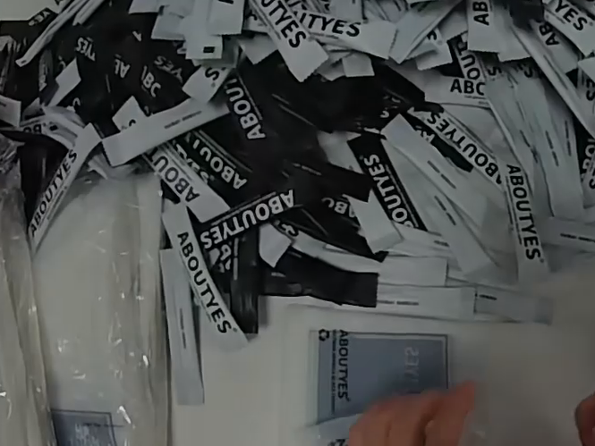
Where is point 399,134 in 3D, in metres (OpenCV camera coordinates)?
(0.083, -0.073, 0.442)

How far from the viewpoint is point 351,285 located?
41.0cm

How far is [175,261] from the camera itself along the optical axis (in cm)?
43.4

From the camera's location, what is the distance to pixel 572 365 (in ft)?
1.16

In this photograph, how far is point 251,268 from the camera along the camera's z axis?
0.42m

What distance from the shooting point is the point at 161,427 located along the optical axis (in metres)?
0.40

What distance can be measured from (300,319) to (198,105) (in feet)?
0.58

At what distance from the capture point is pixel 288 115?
0.42 m

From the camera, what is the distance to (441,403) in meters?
0.27

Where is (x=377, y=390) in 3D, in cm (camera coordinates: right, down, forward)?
(5.4, 12.4, 39.1)

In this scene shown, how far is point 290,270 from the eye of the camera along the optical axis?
419 mm

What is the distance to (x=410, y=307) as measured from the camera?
1.312ft

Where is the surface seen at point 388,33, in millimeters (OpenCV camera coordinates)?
(56, -124, 343)
